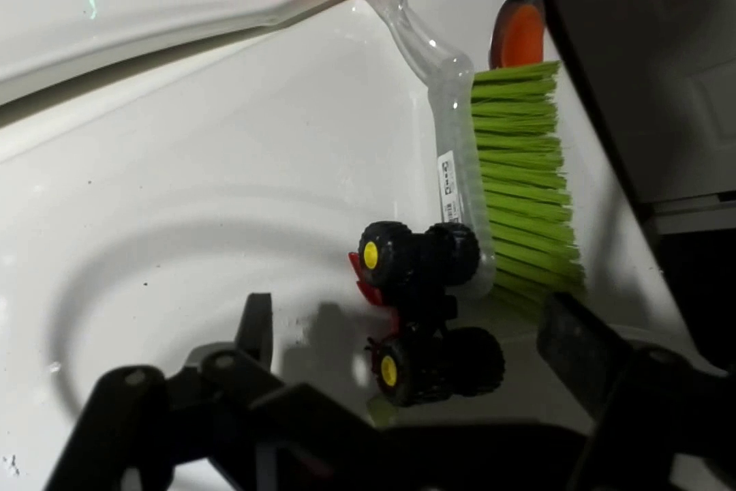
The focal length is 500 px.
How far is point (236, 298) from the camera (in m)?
0.227
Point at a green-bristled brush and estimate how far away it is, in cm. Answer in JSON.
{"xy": [525, 183], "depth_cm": 25.6}
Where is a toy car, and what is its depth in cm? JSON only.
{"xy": [424, 307], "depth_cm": 23.0}
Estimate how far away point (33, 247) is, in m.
0.195
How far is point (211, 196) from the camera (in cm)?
22.6
